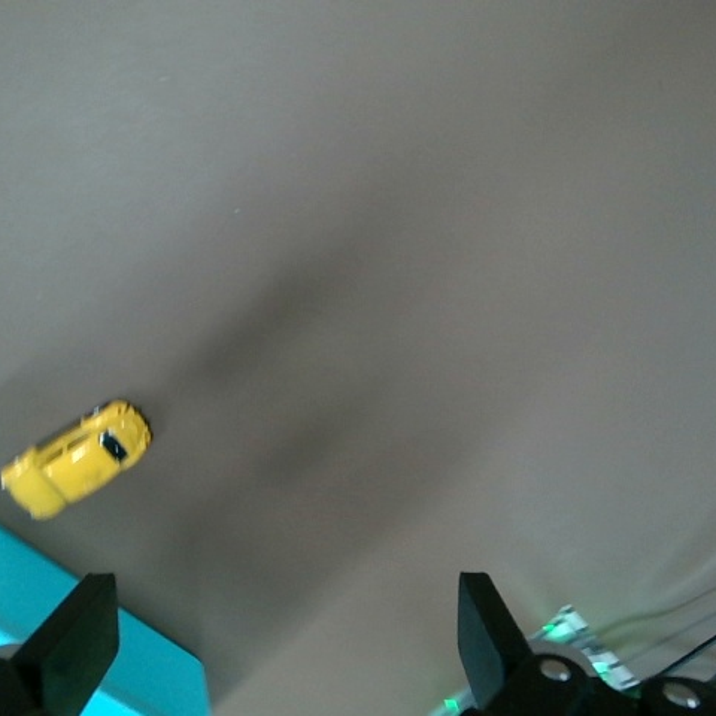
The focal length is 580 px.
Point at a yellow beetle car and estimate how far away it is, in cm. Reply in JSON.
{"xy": [60, 470], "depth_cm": 39.6}
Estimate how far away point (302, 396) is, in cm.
45.4
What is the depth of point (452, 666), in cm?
58.6
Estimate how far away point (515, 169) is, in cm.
43.6
